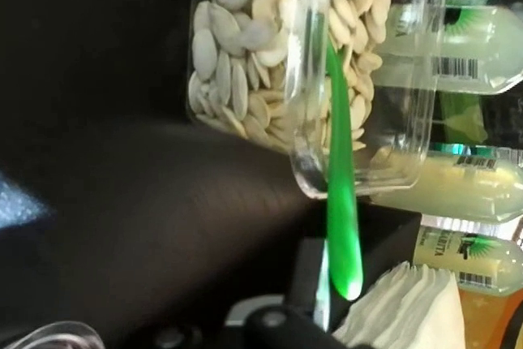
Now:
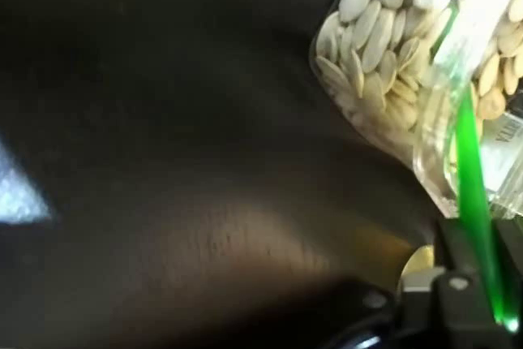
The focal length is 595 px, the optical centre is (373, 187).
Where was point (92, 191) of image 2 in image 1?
[73, 182]
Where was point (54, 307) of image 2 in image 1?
[80, 283]
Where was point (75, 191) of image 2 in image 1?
[60, 186]
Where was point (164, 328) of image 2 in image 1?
[175, 278]
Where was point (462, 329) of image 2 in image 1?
on the gripper
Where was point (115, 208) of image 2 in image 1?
[96, 190]
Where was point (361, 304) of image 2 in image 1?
on the gripper
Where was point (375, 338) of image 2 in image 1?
on the gripper
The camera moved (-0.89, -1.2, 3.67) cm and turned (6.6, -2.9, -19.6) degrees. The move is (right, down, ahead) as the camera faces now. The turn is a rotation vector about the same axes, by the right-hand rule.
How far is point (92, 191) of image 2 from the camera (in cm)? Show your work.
Same point in image 1: (73, 182)
Lens distortion: small
With the camera's turn undone = (73, 182) rotated by (-6.6, 2.9, 19.6) degrees = (117, 156)
Shift in y = 156 - 191 = -35 px
Pixels from centre = 156 - 187 = -31 px
Depth = (focal length * move down - pixels from centre * move ahead) / shift = (595 * (-1.2) - (-31) * 3.67) / (-35) = (-714 - (-113.77)) / (-35) = -600.23 / (-35) = 17.1 cm
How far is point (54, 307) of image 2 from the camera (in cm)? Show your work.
Same point in image 1: (80, 283)
Lens distortion: small
With the camera's turn undone = (80, 283) rotated by (-6.6, 2.9, 19.6) degrees = (85, 251)
Shift in y = 251 - 307 = -56 px
Pixels from centre = 251 - 187 = 64 px
Depth = (focal length * move down - pixels from centre * move ahead) / shift = (595 * (-1.2) - 64 * 3.67) / (-56) = (-714 - 234.88) / (-56) = -948.88 / (-56) = 16.9 cm
